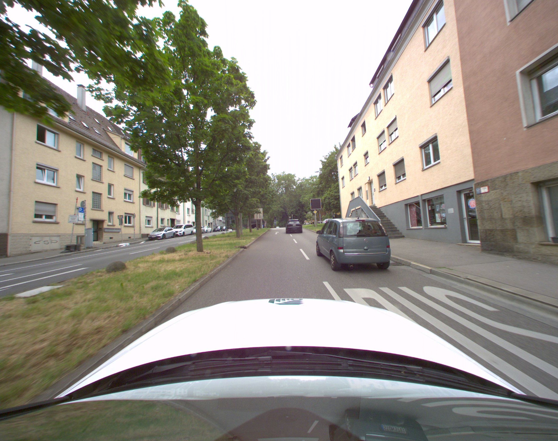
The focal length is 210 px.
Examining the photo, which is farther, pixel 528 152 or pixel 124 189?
pixel 124 189

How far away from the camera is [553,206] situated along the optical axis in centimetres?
526

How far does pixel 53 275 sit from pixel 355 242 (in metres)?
9.72

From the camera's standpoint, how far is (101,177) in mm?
21899

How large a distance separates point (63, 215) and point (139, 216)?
9.65 metres

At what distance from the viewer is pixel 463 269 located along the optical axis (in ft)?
17.5

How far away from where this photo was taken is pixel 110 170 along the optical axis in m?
23.0

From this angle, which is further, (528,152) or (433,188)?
(433,188)

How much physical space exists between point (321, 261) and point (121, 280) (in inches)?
233

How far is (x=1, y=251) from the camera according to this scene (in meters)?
13.7

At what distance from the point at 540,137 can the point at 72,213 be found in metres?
28.4

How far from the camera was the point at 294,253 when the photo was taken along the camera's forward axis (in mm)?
9590

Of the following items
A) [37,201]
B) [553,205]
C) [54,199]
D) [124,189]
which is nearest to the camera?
[553,205]

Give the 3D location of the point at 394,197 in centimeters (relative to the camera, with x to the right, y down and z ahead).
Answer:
(749, -146, 1402)

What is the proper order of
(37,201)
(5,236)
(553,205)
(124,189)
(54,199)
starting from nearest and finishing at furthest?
(553,205) < (5,236) < (37,201) < (54,199) < (124,189)

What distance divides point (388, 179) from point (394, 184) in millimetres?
955

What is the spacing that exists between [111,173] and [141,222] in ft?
23.6

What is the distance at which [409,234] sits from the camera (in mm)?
12547

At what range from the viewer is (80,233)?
19.1m

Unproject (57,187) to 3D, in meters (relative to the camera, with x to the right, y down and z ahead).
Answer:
(-18.77, -2.59, 17.39)

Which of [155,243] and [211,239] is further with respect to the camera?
[155,243]

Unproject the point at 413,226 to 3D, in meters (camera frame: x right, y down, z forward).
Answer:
(7.78, 0.44, 12.47)

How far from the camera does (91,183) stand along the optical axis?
20.6 m
